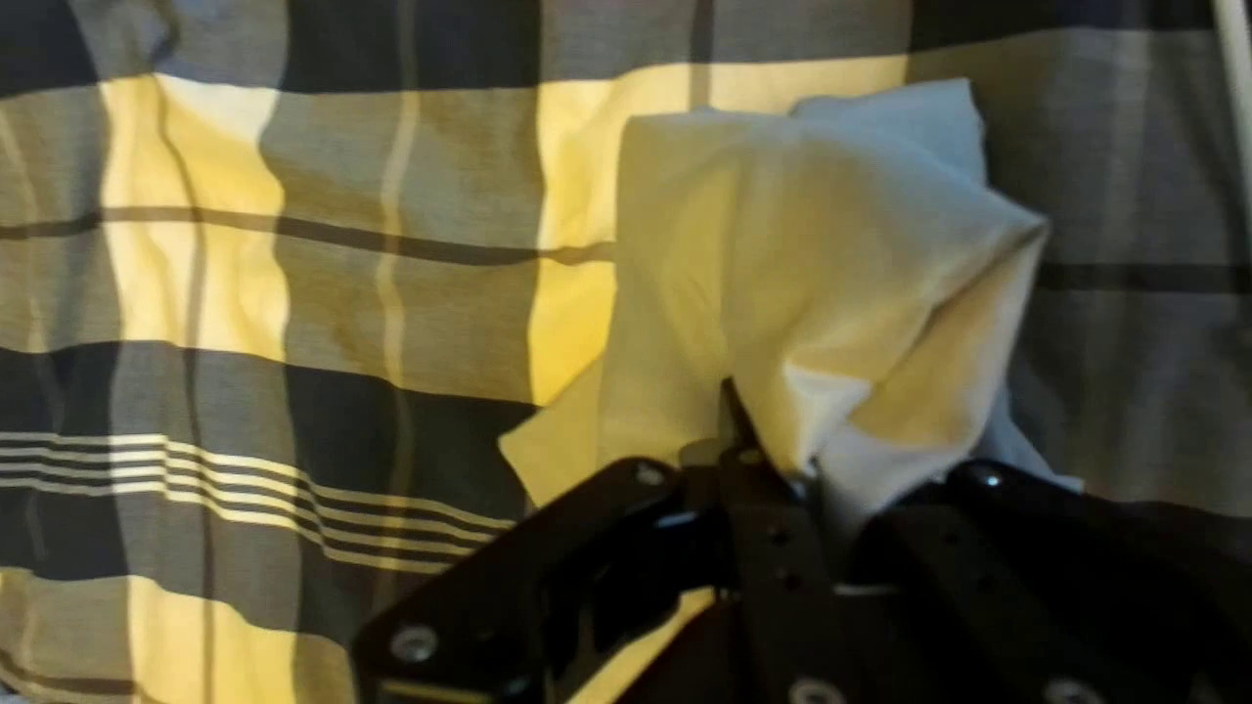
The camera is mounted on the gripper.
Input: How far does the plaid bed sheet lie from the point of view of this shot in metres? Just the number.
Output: 0.397
